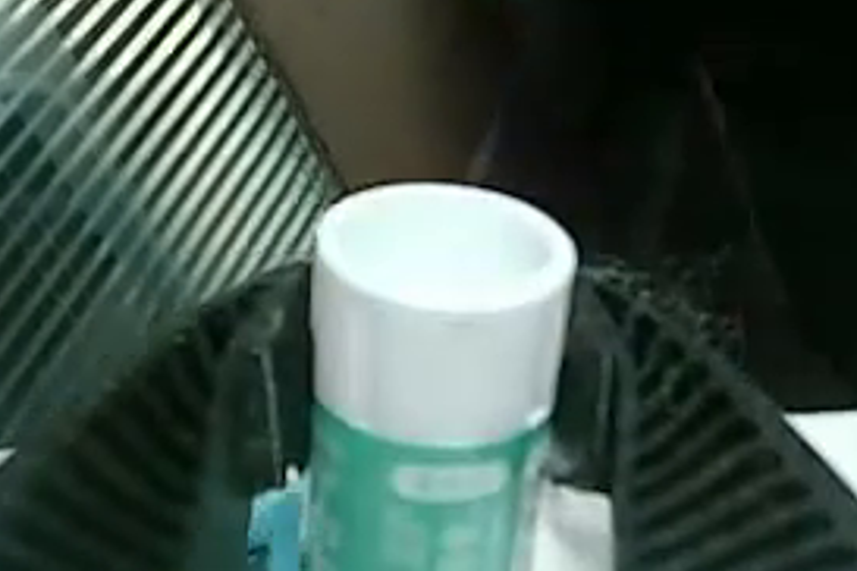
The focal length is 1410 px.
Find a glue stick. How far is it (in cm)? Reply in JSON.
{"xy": [437, 283], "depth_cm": 11.9}
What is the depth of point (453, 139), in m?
1.36
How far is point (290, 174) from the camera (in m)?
1.13
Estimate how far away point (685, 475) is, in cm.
10.3
